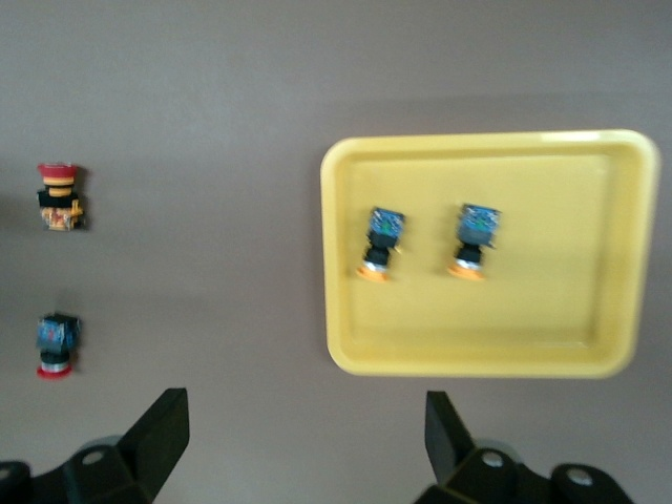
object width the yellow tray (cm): 33
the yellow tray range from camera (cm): 46
